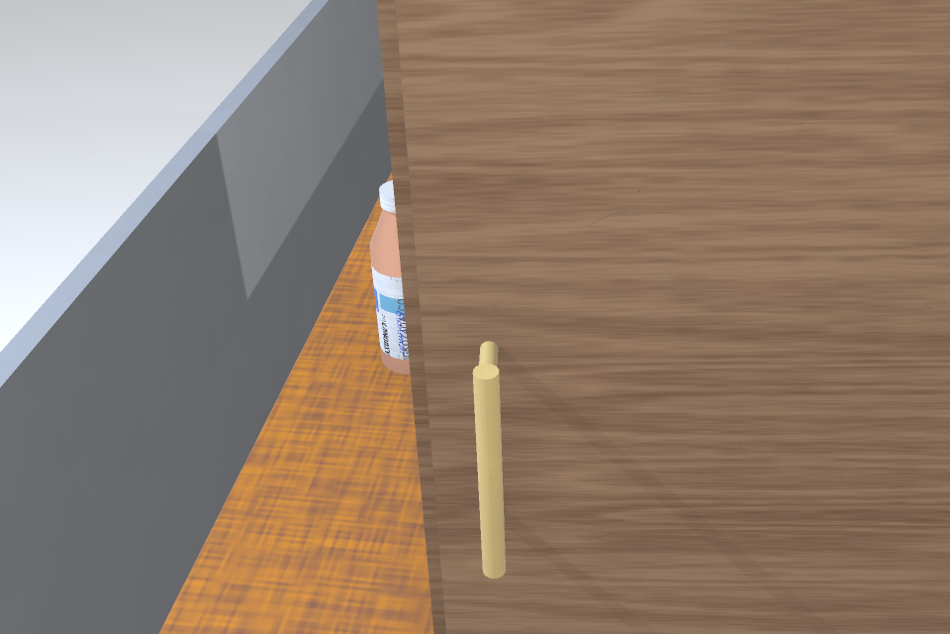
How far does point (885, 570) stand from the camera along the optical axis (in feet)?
1.785

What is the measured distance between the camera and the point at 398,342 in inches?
34.73

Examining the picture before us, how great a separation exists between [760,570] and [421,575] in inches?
9.83

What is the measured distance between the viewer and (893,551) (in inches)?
21.12

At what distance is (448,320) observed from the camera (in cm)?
47.1

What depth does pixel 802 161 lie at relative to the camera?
422 mm

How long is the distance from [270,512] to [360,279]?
30.8 centimetres

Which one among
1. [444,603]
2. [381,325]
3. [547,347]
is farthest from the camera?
[381,325]

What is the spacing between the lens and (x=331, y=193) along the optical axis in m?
1.344

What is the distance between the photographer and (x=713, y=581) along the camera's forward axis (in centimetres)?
55.4

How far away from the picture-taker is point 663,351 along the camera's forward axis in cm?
47.5

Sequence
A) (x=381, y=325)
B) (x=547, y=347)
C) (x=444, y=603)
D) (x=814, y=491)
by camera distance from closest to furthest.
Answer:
(x=547, y=347) → (x=814, y=491) → (x=444, y=603) → (x=381, y=325)

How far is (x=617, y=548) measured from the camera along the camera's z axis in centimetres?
54.4

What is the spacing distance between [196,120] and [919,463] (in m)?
2.979

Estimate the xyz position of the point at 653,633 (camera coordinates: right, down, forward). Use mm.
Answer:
(95, 167, 578)

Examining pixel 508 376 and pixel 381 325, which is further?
pixel 381 325

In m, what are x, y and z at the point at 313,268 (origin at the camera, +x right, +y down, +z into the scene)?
(-0.191, -0.057, 1.292)

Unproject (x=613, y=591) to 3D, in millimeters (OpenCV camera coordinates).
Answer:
(71, 141, 562)

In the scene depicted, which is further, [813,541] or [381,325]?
[381,325]

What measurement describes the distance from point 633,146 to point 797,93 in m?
0.063

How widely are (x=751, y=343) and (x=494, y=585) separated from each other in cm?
19.1

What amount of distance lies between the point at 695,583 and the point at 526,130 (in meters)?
0.264
